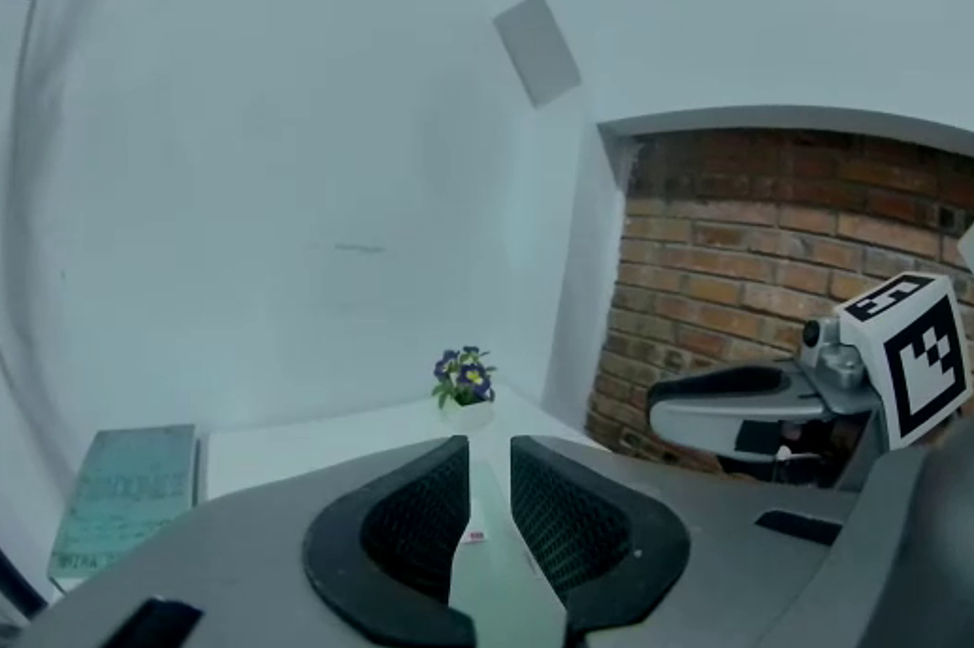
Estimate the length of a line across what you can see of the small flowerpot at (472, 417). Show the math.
Real span ~ 9.1 cm
Opposite edges: (441, 416), (492, 418)
Span in the image = sqrt((492 - 441)**2 + (418 - 416)**2) = 51 px
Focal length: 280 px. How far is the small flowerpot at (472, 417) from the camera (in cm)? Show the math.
Depth = focal length * real span / span in the image = 280 * 9.1 / 51 = 50.0 cm
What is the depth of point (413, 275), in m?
0.526
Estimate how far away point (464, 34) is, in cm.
48.0
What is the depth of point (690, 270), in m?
0.551
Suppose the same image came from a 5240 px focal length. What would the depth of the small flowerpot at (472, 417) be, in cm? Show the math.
Depth = focal length * real span / span in the image = 5240 * 9.1 / 51 = 935.0 cm
